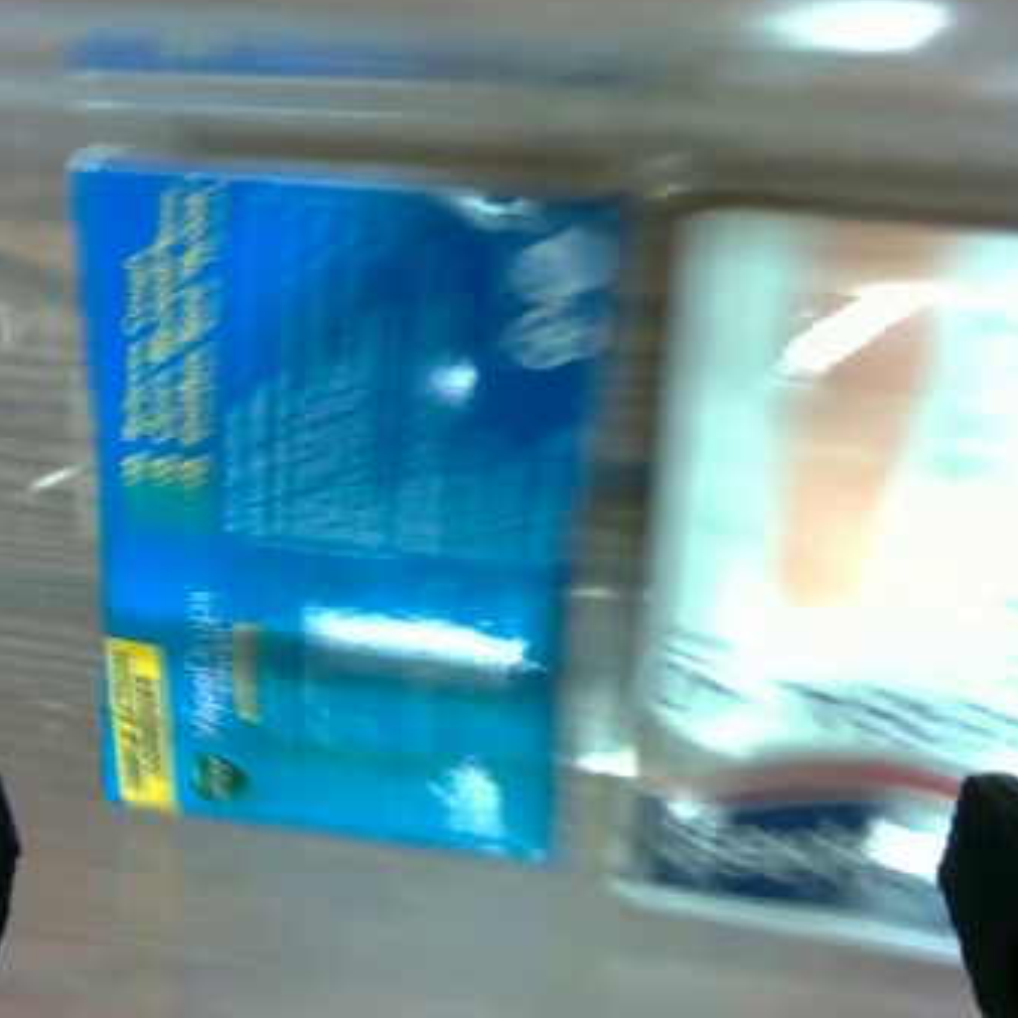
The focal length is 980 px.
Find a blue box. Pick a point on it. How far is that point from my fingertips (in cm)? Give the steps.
Where the fingertips would meet: at (463, 830), depth ~ 9.5 cm
Blue box: at (348, 324), depth ~ 14.8 cm
Ahead = object depth - fingertip depth = 14.8 - 9.5 = 5.3 cm
Right of the fingertips ~ -1.7 cm
Down from the fingertips ~ -5.7 cm
Straight-line distance = sqrt(ahead**2 + right**2 + down**2) = sqrt(5.3**2 + (-1.7)**2 + (-5.7)**2) = 8.0 cm
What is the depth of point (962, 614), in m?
0.133
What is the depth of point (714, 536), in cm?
13.8
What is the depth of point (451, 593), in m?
0.155
